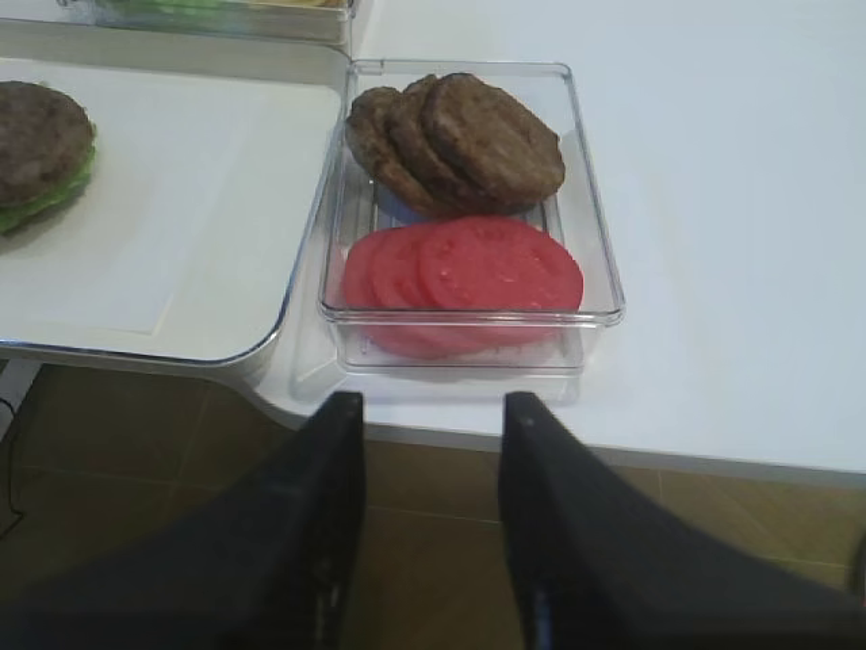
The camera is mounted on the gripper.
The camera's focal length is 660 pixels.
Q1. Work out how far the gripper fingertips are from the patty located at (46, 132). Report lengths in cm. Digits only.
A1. 33.4

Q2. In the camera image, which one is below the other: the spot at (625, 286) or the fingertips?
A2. the fingertips

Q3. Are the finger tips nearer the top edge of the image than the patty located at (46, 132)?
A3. no

